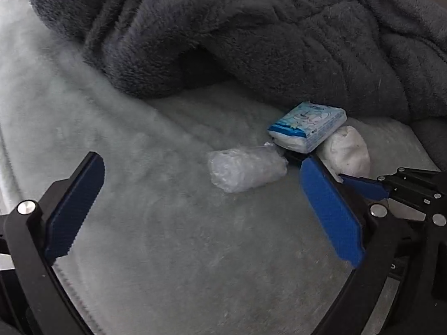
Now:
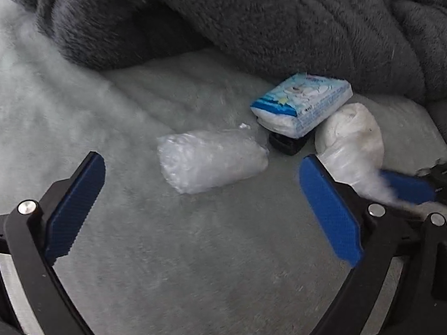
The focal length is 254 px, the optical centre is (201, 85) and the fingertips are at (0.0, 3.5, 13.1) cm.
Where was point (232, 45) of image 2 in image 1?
[255, 81]
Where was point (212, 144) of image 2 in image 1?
[251, 156]
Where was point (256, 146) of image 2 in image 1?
[279, 158]
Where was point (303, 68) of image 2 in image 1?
[307, 98]
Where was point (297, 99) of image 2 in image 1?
[305, 124]
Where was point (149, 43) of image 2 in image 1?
[184, 77]
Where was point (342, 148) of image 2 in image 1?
[336, 160]
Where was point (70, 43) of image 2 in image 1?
[126, 76]
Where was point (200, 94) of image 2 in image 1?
[228, 119]
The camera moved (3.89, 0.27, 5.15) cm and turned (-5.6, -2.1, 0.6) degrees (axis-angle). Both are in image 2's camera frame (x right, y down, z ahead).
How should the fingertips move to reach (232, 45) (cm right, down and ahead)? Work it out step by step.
In image 1: (255, 81)
Lens distortion: small
Corrected for the turn = (255, 81) rotated by (5.6, 2.1, -0.6) degrees = (265, 55)
Shift in x = 265 − 232 = 33 px
Pixels from centre = 265 − 201 = 64 px
Depth = (focal length × move right − pixels from centre × move ahead) / shift = (254 × 3.89 − 64 × 5.15) / 33 = (988.06 − 329.6) / 33 = 658.46 / 33 = 20.0 cm
Right of the camera = (x − centre x) × depth / focal length = (232 − 201) × 20.0 / 254 = 2.4 cm
Down from the camera = (y − centre y) × depth / focal length = (45 − 85) × 20.0 / 254 = -3.1 cm
Offset = (right, down, depth) − fingertips = (2.4, -3.1, 20.0) − (0.0, 3.5, 13.1) = (2.4, -6.6, 6.9) cm
Between the fingers? no
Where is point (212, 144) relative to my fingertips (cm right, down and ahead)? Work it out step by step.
In image 1: (251, 156)
Lens distortion: small
Corrected for the turn = (251, 156) rotated by (5.6, 2.1, -0.6) degrees = (260, 130)
Shift in x = 260 − 212 = 48 px
Pixels from centre = 260 − 201 = 59 px
Depth = (focal length × move right − pixels from centre × move ahead) / shift = (254 × 3.89 − 59 × 5.15) / 48 = (988.06 − 303.85) / 48 = 684.21 / 48 = 14.3 cm
Right of the camera = (x − centre x) × depth / focal length = (212 − 201) × 14.3 / 254 = 0.6 cm
Down from the camera = (y − centre y) × depth / focal length = (144 − 85) × 14.3 / 254 = 3.3 cm
Offset = (right, down, depth) − fingertips = (0.6, 3.3, 14.3) − (0.0, 3.5, 13.1) = (0.6, -0.2, 1.2) cm
Between the fingers? maybe
